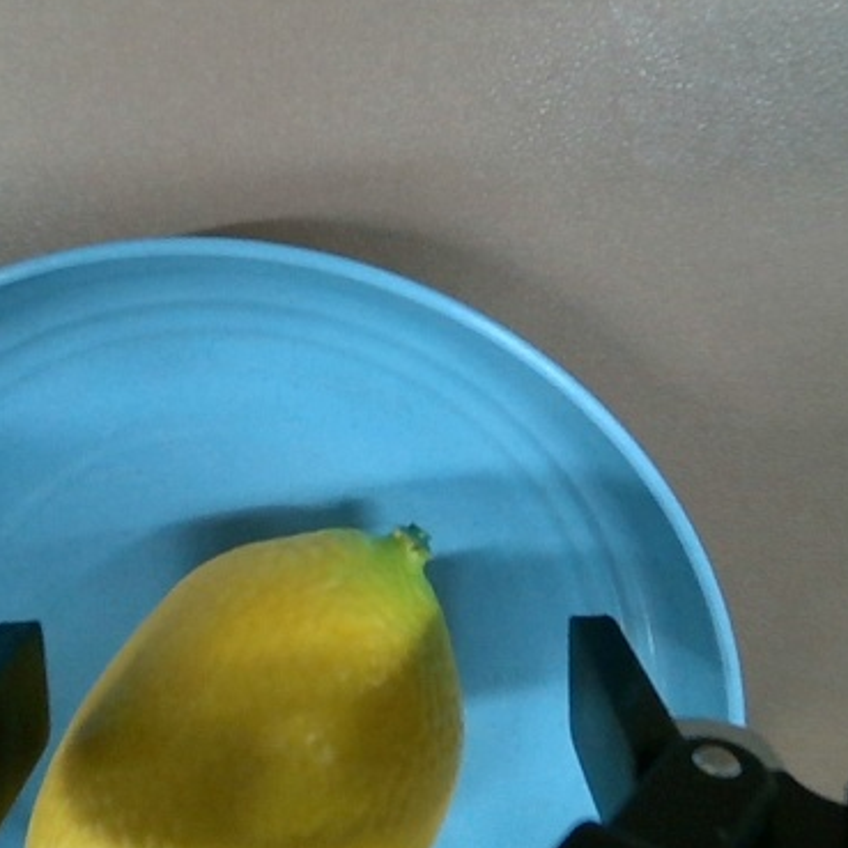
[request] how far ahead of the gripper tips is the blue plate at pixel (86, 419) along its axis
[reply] 1.5 cm.
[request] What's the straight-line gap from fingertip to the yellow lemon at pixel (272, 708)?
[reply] 3.2 cm.
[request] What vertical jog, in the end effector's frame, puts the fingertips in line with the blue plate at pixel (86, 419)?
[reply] Up: 3.6 cm.
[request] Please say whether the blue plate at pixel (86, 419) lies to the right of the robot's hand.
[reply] No.
